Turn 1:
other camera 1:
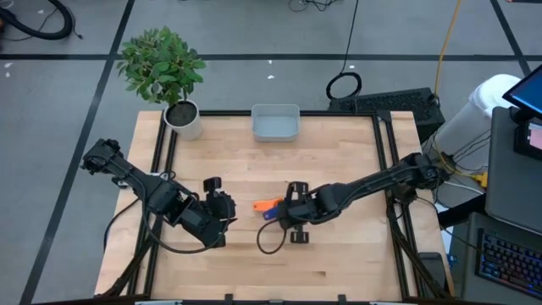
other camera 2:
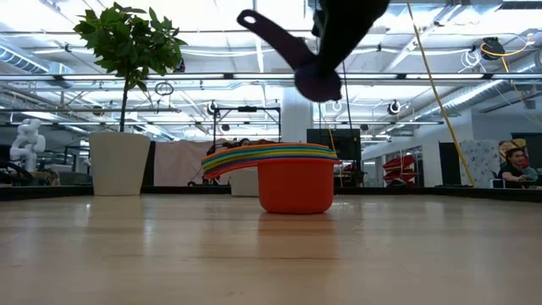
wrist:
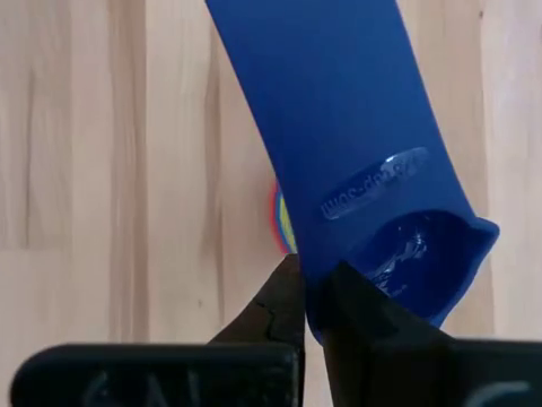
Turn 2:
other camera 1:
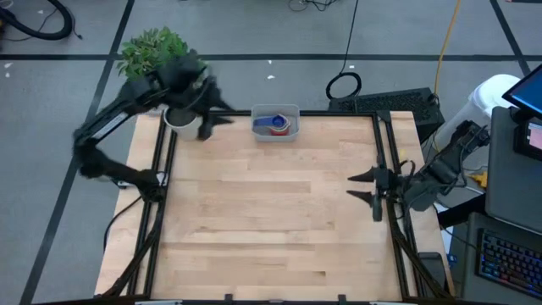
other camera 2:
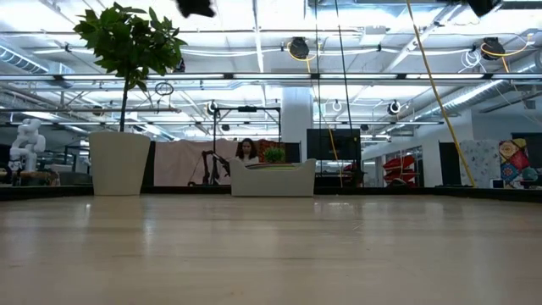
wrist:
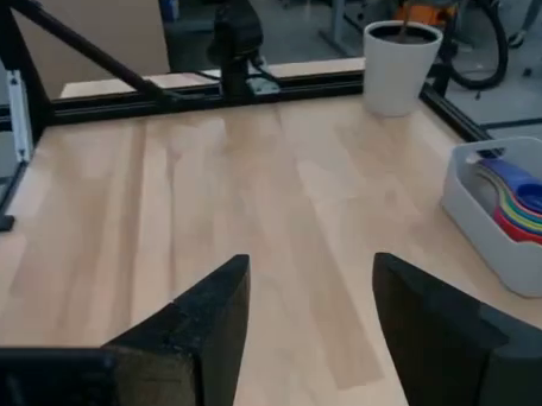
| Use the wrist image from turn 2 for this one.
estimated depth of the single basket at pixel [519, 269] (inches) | 15.8 |
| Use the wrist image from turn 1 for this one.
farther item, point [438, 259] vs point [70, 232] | point [70, 232] |
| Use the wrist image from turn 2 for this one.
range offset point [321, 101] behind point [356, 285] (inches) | 13.0 |
